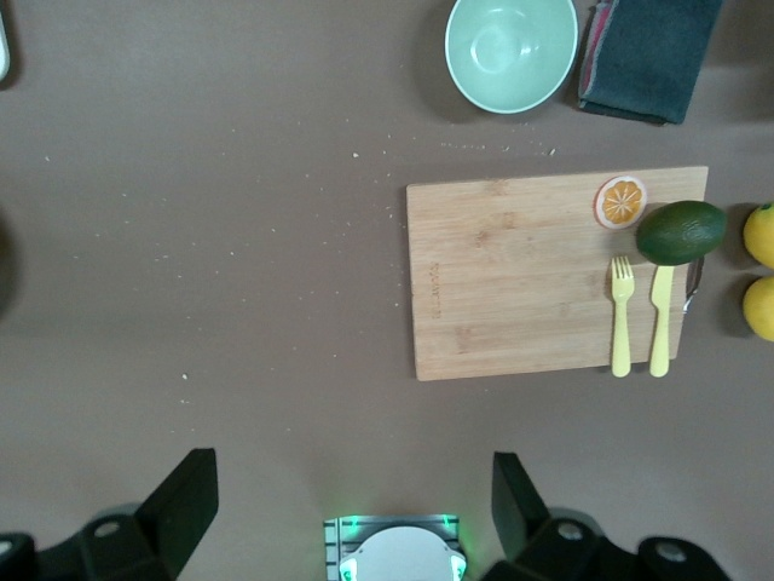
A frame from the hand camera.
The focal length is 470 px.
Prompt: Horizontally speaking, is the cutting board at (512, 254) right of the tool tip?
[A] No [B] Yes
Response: B

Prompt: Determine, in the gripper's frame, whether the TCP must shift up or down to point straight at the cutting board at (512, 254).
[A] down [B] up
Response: B

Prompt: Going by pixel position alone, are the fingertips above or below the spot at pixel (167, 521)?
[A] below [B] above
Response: B

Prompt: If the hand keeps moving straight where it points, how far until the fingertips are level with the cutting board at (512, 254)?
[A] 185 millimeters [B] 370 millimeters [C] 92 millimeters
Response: B

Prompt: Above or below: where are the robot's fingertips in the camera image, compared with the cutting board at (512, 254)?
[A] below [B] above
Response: A

